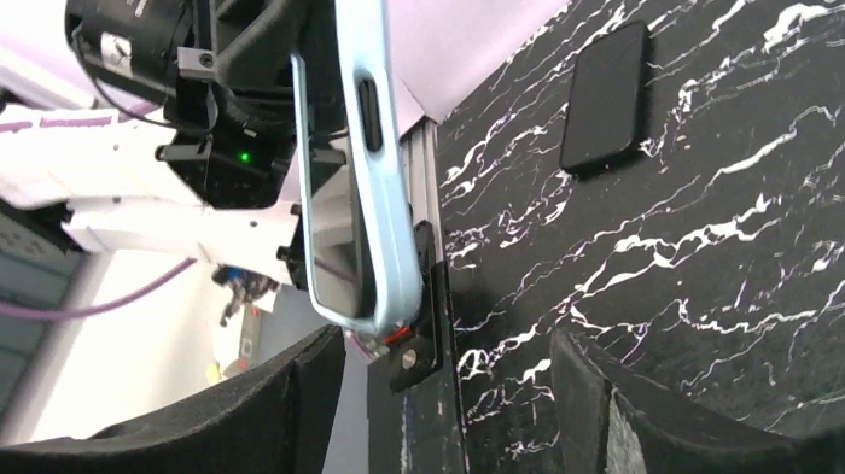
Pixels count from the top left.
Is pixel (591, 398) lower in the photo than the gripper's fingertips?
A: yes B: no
A
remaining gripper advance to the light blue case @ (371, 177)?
1.5 cm
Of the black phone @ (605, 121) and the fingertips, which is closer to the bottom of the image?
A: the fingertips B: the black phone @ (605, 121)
A
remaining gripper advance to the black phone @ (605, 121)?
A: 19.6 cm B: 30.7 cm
B
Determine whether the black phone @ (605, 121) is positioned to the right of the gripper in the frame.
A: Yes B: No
A
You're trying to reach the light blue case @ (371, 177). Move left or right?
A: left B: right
A
